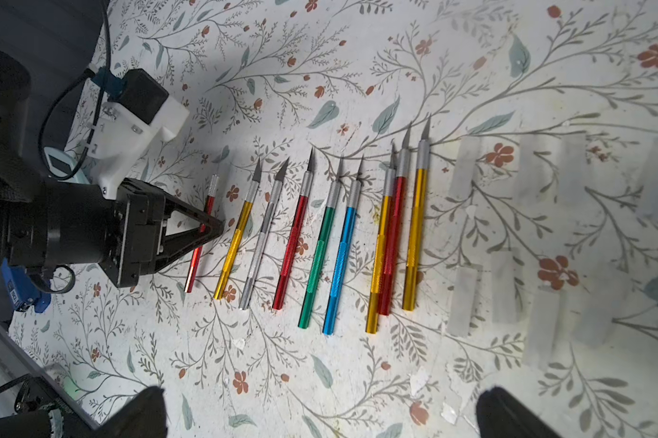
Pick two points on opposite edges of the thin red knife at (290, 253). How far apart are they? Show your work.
Real span ≈ 13.1 cm
Edges: (277, 309), (314, 153)
Span in the image = sqrt((314 - 277)^2 + (309 - 153)^2) = 160 px
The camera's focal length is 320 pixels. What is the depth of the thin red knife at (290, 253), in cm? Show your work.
Depth = focal length * real span / span in the image = 320 * 13.1 / 160 = 26.2 cm
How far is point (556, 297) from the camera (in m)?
0.18
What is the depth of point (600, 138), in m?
0.18
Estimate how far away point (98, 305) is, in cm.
41.3
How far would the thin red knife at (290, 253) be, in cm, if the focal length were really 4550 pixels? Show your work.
Depth = focal length * real span / span in the image = 4550 * 13.1 / 160 = 372.5 cm
